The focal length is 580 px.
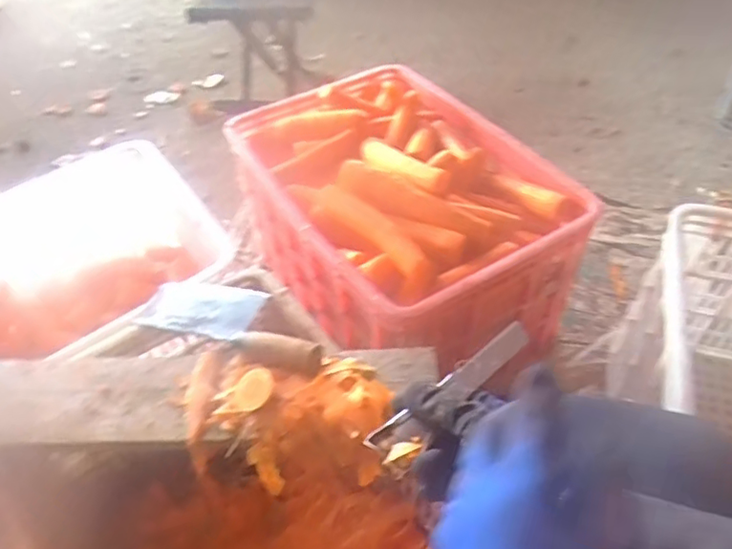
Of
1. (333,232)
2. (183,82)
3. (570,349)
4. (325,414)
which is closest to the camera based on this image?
(325,414)

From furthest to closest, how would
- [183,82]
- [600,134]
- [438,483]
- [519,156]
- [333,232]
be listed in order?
[183,82] → [600,134] → [519,156] → [333,232] → [438,483]

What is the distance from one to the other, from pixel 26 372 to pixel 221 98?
995 mm

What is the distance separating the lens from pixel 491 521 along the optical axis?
9.44 inches

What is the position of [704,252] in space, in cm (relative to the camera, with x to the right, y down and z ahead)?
(44.6, -3.0, 76.8)

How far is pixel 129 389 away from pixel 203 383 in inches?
3.15

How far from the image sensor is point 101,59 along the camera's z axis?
5.652 ft

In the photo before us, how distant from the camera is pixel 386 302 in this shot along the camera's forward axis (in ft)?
2.21

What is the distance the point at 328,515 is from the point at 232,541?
146mm

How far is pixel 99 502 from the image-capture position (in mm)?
758

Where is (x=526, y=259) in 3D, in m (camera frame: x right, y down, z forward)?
(0.202, -0.019, 0.735)

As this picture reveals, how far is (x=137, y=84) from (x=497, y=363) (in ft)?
5.05

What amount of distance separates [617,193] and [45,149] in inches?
53.30

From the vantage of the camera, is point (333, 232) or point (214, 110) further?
point (214, 110)

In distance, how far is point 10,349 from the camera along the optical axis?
91.6 cm

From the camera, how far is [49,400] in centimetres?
59.8

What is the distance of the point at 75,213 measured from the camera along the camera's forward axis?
934mm

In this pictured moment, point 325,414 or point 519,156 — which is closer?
point 325,414

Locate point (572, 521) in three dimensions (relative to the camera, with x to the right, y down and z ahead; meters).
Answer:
(0.085, 0.101, 0.239)

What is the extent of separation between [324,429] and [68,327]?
22.20 inches

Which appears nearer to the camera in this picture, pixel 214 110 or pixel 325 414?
pixel 325 414

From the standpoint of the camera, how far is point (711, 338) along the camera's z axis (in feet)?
2.95

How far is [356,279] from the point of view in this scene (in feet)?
2.29
